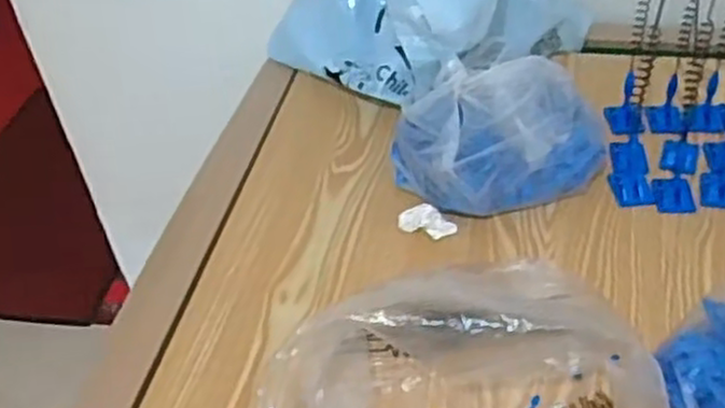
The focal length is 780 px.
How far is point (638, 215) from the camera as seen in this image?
72.4 centimetres

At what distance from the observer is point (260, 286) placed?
69.1 centimetres

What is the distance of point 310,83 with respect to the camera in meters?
0.942

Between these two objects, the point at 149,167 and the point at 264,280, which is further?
the point at 149,167

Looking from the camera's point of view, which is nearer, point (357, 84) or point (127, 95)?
point (357, 84)

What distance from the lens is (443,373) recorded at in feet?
1.981

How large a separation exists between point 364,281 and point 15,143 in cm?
211.7

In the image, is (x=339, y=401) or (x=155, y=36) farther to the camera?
(x=155, y=36)

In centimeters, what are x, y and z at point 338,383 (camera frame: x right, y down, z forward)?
(-1.8, 13.5, 58.3)

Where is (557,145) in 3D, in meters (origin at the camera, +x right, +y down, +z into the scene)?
(0.180, -0.054, 0.717)

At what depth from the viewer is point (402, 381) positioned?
59.5cm

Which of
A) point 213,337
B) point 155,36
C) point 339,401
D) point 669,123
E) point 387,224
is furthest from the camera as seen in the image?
point 155,36

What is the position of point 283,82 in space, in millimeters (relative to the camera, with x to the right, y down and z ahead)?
(-96, -148, 954)

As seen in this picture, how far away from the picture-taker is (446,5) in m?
0.717

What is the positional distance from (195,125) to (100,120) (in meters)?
0.161

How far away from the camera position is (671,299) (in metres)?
0.643

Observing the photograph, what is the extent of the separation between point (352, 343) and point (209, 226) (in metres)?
0.232

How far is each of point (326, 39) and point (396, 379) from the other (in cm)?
46.5

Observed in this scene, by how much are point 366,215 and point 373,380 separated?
0.199 meters

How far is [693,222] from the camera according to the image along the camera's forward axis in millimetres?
707

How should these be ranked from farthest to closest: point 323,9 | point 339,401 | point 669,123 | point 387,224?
point 323,9
point 669,123
point 387,224
point 339,401

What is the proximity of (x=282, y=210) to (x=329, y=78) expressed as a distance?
205 millimetres

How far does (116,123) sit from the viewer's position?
1.381 metres
